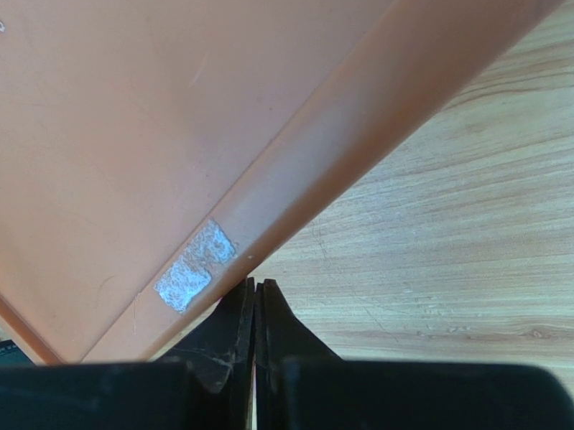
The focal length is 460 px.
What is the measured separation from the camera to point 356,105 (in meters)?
0.077

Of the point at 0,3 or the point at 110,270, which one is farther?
the point at 110,270

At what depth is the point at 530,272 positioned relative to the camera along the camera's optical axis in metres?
0.226

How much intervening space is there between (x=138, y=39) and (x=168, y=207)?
3.7 centimetres

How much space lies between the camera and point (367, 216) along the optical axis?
0.251 metres

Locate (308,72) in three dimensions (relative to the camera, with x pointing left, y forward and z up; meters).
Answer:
(-0.004, 0.080, 0.024)

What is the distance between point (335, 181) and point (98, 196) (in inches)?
2.60

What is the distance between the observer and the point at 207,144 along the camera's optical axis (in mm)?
95

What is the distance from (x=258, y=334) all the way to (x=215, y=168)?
0.036m

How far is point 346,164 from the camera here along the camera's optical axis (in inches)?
3.27

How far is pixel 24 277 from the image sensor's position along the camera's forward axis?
15.7cm

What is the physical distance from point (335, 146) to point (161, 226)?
51mm

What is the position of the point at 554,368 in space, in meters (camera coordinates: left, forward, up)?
(-0.137, 0.242, -0.079)

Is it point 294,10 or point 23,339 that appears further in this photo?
point 23,339

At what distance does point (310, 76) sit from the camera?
0.080 meters

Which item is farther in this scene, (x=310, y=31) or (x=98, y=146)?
(x=98, y=146)

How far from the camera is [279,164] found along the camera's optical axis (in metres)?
0.088

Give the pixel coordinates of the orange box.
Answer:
(74, 114)
